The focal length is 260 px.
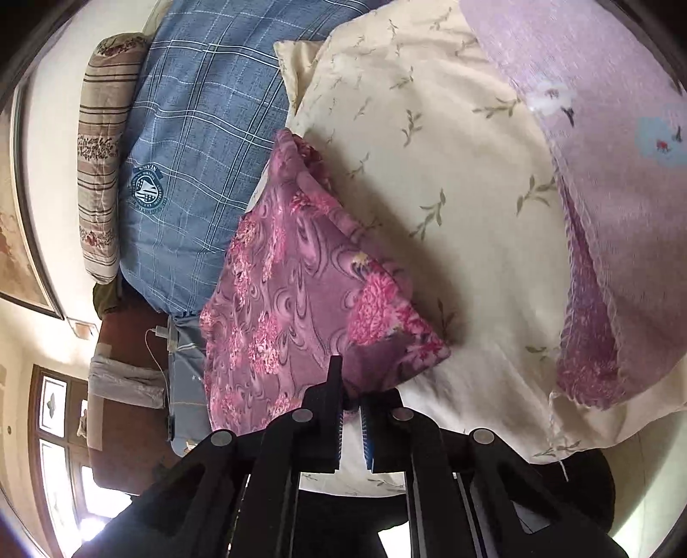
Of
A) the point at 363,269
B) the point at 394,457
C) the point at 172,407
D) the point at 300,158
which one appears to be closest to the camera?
the point at 394,457

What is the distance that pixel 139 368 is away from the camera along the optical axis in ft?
2.39

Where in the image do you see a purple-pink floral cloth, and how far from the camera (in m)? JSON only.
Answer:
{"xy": [292, 301], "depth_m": 0.162}

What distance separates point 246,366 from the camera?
242mm

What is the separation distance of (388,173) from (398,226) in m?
0.04

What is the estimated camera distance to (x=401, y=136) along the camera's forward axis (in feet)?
0.46

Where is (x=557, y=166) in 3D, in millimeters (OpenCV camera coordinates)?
(80, -48, 67)

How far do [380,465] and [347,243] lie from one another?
9.4cm

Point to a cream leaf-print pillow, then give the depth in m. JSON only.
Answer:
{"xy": [451, 150], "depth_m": 0.113}

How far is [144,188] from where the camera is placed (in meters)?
0.48

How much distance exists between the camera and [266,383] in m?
0.20

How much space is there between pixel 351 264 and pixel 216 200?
1.725 feet

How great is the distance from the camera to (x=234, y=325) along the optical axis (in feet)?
0.94

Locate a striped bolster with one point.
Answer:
(99,142)

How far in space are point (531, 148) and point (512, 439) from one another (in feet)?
0.41

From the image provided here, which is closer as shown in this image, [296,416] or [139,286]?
[296,416]

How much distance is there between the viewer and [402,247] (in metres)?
0.14

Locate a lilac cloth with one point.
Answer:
[601,129]

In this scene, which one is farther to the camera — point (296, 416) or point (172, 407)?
point (172, 407)

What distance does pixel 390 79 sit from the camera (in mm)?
146

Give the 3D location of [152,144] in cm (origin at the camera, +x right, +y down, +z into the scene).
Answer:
(-42.3, -32.4, 39.3)
